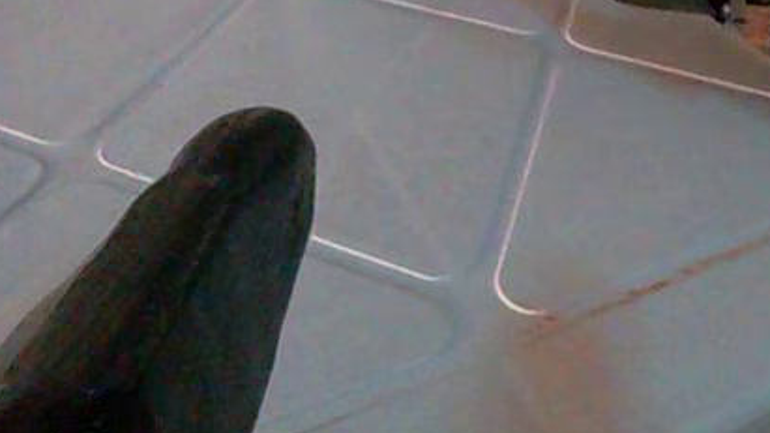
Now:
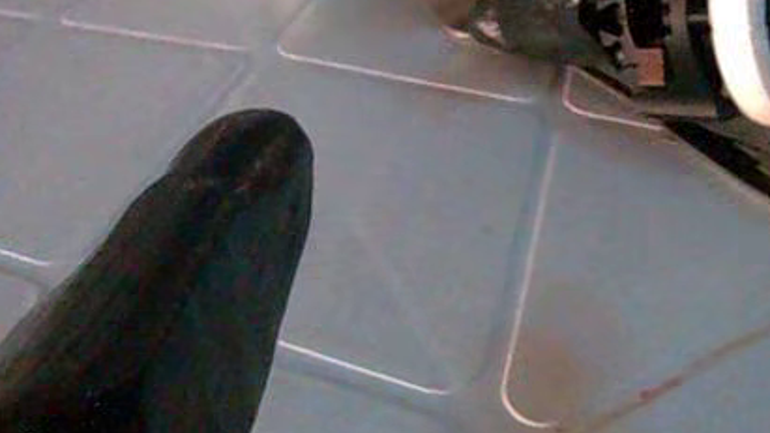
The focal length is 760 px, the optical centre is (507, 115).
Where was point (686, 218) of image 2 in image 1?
[681, 144]
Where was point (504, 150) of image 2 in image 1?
[506, 74]
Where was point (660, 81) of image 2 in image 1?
moved
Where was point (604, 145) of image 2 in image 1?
[604, 76]
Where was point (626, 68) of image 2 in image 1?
moved
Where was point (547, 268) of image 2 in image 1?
[544, 179]
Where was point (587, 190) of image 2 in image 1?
[586, 114]
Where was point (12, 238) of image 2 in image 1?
[15, 118]
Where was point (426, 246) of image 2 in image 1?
[426, 152]
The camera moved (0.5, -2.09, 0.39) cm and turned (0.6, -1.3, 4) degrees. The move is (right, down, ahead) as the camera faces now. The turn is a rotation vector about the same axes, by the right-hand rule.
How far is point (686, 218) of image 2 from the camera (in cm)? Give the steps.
In image 1: (681, 144)
Lens distortion: small
Without the rotation = (681, 144) rotated by (-0.6, 1.3, -4) degrees = (701, 139)
Shift in y = 139 − 218 = -79 px
Pixels from centre = 139 − 115 = 24 px
Depth = (focal length × move down − pixels from centre × move ahead) ÷ shift = (760 × (-2.09) − 24 × 0.39) ÷ (-79) = (-1588.4 − 9.36) ÷ (-79) = -1597.76 ÷ (-79) = 20.2 cm
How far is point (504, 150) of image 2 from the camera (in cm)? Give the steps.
In image 1: (506, 74)
Lens distortion: small
Without the rotation = (506, 74) rotated by (-0.6, 1.3, -4) degrees = (521, 82)
Shift in y = 82 − 150 = -68 px
Pixels from centre = 82 − 115 = -33 px
Depth = (focal length × move down − pixels from centre × move ahead) ÷ shift = (760 × (-2.09) − (-33) × 0.39) ÷ (-68) = (-1588.4 − (-12.87)) ÷ (-68) = -1575.53 ÷ (-68) = 23.2 cm
